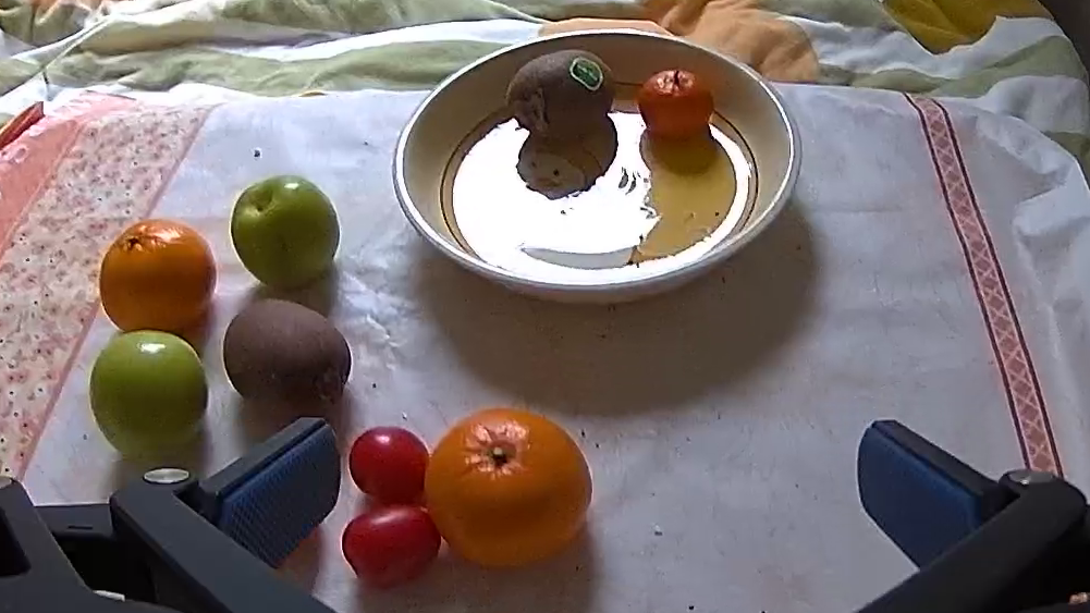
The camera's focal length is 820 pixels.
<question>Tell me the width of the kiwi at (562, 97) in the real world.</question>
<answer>~5.4 cm</answer>
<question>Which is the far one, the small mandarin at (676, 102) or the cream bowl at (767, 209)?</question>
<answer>the small mandarin</answer>
